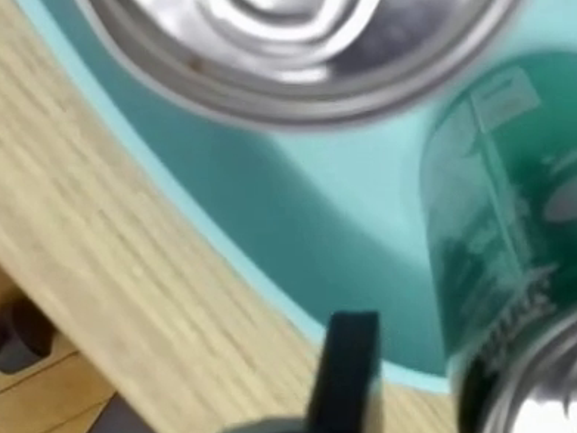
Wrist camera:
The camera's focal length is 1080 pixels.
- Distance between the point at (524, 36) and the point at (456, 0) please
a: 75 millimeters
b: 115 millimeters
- b
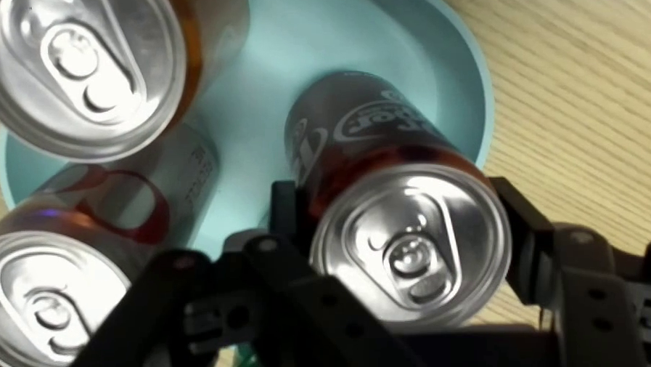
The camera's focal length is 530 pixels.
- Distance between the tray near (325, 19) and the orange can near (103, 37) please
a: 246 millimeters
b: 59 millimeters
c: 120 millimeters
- c
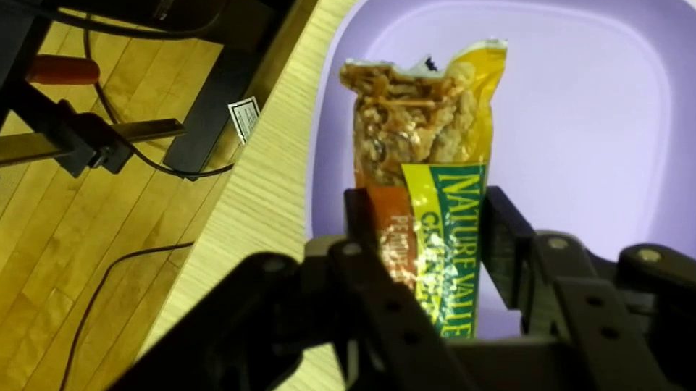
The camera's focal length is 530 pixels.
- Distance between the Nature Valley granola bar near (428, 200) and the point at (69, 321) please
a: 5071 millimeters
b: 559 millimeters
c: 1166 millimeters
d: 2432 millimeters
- c
